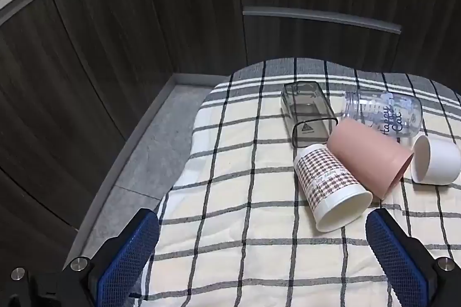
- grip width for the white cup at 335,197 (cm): 6
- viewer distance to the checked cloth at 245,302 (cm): 24
